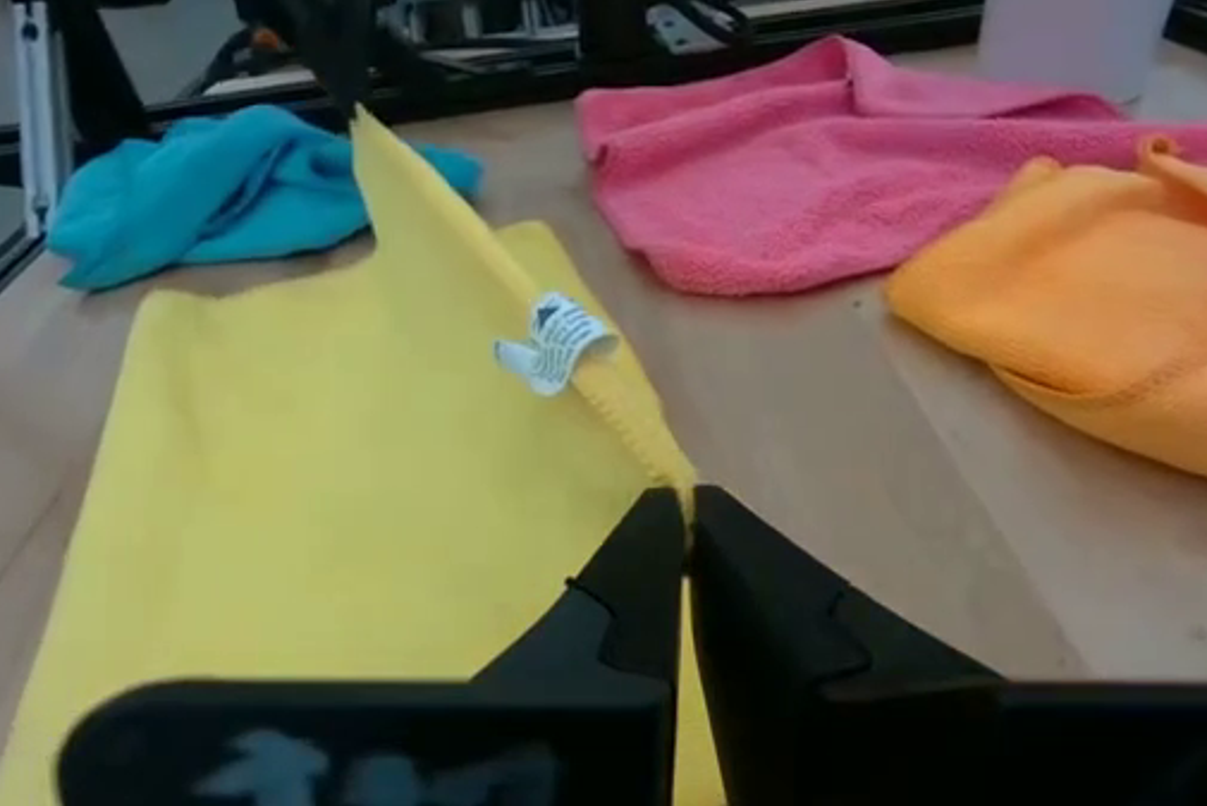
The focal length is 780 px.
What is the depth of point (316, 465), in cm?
26.0
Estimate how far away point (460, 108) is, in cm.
54.2
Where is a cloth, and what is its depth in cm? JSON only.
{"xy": [233, 192], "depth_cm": 40.9}
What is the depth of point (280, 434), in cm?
27.6
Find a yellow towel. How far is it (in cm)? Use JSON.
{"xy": [350, 510], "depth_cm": 24.1}
